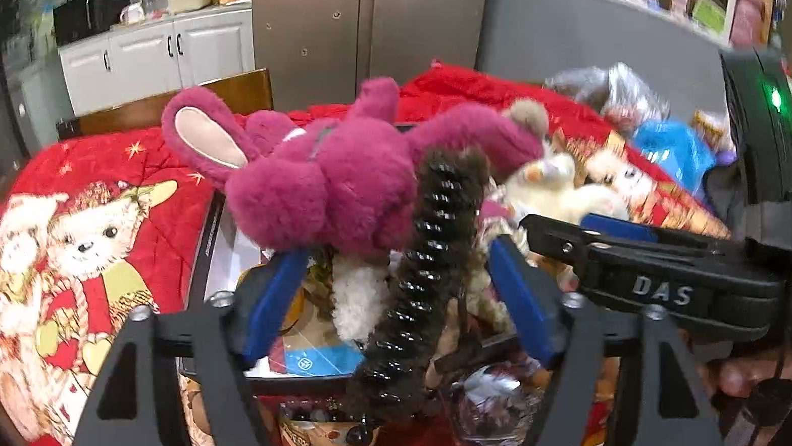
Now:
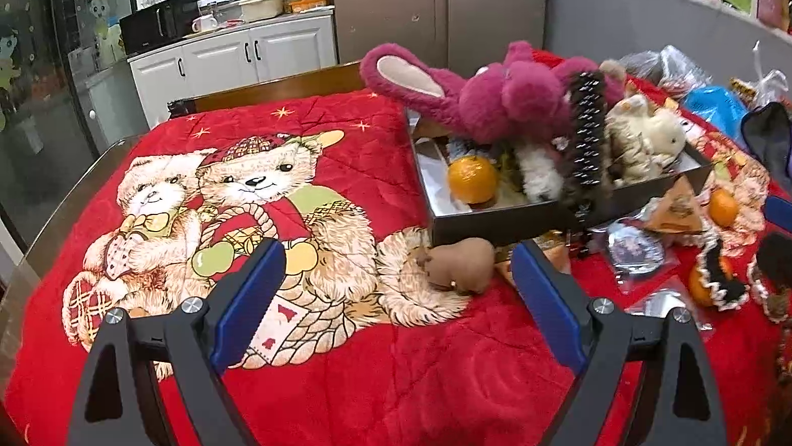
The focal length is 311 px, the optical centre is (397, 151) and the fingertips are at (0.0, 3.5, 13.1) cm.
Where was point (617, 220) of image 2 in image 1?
[483, 369]
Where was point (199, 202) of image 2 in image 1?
[44, 265]
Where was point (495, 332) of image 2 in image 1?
out of view
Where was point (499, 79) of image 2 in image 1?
[295, 162]
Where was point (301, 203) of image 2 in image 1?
[111, 287]
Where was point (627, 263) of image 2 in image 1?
[483, 435]
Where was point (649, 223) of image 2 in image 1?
[534, 376]
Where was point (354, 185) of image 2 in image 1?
[159, 270]
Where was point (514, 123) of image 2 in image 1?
[313, 236]
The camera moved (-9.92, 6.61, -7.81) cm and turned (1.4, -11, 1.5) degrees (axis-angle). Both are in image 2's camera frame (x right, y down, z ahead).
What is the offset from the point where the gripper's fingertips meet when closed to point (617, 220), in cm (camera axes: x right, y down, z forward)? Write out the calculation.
In image 1: (483, 369)
Lens distortion: too large to triangulate
Estimated depth ≈ 19.8 cm
Right of the camera ≈ 17.6 cm
Down from the camera ≈ 5.5 cm
Offset = (right, down, depth) − fingertips = (17.6, 5.5, 19.8) − (0.0, 3.5, 13.1) = (17.6, 2.0, 6.7) cm
Would the fingertips close on that exact spot? no
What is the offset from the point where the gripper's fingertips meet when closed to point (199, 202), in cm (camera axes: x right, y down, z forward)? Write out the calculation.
In image 1: (44, 265)
Lens distortion: too large to triangulate
Estimated depth ≈ 25.2 cm
Right of the camera ≈ -19.0 cm
Down from the camera ≈ 4.9 cm
Offset = (right, down, depth) − fingertips = (-19.0, 4.9, 25.2) − (0.0, 3.5, 13.1) = (-19.0, 1.4, 12.1) cm
Would the fingertips close on that exact spot? no
